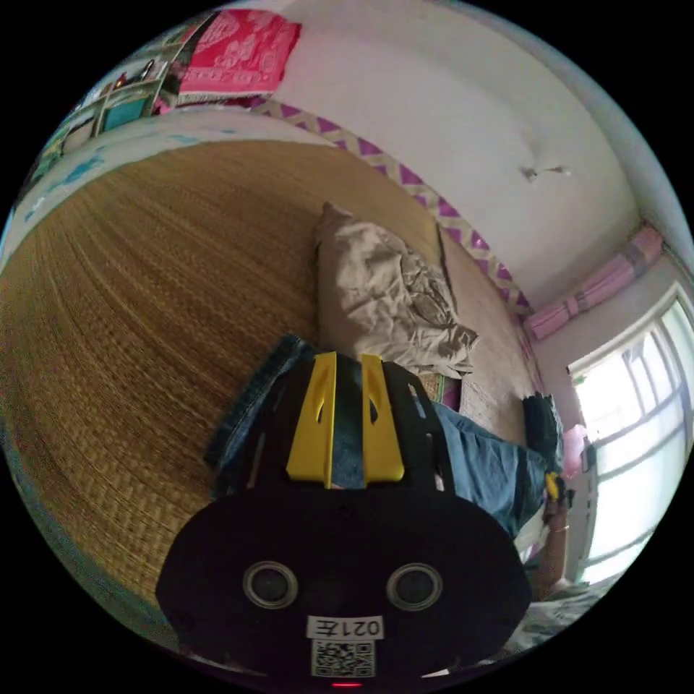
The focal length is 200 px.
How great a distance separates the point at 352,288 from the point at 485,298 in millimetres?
1193

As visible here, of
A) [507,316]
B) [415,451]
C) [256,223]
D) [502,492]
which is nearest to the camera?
[415,451]

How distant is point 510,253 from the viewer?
143.0cm

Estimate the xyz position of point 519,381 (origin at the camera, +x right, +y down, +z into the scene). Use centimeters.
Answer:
(90.2, 15.4, 85.8)

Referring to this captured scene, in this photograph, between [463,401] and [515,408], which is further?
[515,408]

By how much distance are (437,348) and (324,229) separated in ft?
1.014

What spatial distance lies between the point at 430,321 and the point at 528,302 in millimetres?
2259

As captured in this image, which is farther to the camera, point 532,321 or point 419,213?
point 532,321

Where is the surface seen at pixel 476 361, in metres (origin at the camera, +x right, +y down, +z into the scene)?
(0.410, 0.028, 0.586)

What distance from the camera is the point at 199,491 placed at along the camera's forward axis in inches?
5.31

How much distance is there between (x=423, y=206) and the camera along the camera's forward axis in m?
1.402

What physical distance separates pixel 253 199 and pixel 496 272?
2.141 m

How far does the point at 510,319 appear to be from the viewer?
1371mm

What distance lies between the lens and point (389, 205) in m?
0.831

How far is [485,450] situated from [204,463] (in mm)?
554

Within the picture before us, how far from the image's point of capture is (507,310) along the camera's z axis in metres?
1.513

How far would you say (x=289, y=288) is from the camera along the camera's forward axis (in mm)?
296

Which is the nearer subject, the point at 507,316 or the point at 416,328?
the point at 416,328

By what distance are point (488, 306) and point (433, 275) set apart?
82.5 cm

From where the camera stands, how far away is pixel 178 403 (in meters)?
0.160

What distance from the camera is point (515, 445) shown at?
0.527m

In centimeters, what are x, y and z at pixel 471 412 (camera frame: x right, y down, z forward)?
(30.4, 15.0, 44.4)

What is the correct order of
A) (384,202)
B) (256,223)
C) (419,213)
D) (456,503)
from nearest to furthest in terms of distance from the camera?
(456,503) → (256,223) → (384,202) → (419,213)
